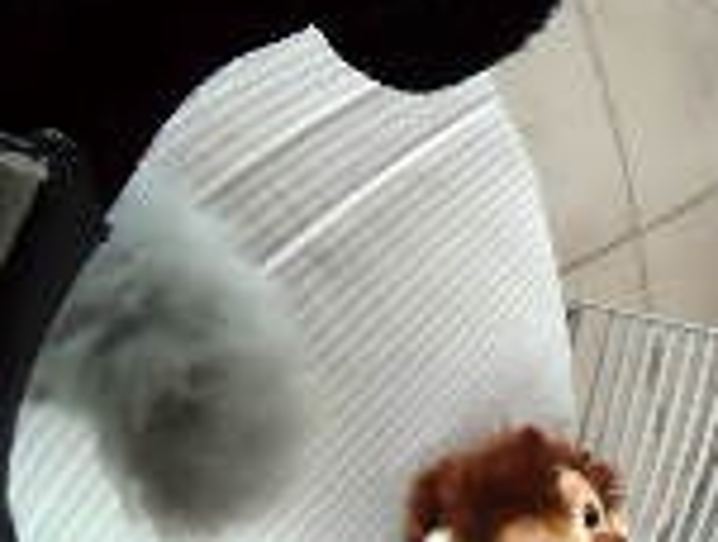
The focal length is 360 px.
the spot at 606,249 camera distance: 3.8 feet
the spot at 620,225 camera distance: 3.9 feet
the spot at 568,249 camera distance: 3.7 feet
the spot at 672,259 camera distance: 4.2 feet
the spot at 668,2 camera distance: 4.4 feet
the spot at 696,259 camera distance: 4.4 feet
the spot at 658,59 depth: 4.2 feet
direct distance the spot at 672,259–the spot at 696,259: 0.9 feet
